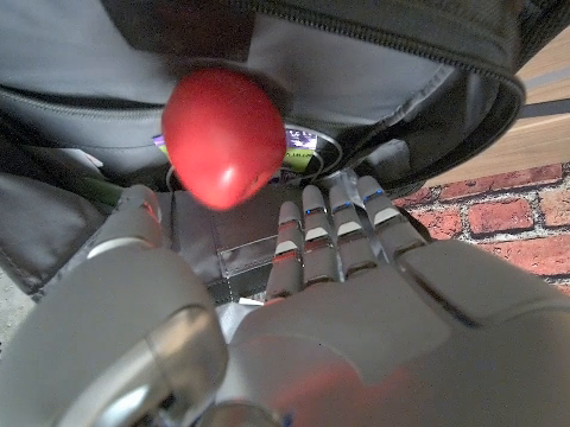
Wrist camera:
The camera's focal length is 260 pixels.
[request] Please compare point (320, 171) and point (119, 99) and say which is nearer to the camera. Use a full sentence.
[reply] In the depth comparison of point (320, 171) and point (119, 99), the closer one is point (119, 99).
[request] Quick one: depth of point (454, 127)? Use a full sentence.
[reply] Point (454, 127) sits 6.4 in from the camera.
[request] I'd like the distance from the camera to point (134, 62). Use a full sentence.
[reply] Relative to the camera, point (134, 62) sits at a depth of 5.6 in.
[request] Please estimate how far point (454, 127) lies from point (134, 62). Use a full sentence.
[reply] A straight line from point (454, 127) to point (134, 62) would be 7.3 in long.
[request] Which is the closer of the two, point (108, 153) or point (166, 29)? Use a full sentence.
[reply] Checking point (108, 153) against point (166, 29), the one with less depth is point (166, 29).
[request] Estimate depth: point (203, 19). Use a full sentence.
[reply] Point (203, 19) has a depth from the camera of 4.5 in.
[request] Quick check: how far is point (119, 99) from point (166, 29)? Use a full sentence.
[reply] Taking depth into account, point (119, 99) and point (166, 29) are 3.5 in apart.
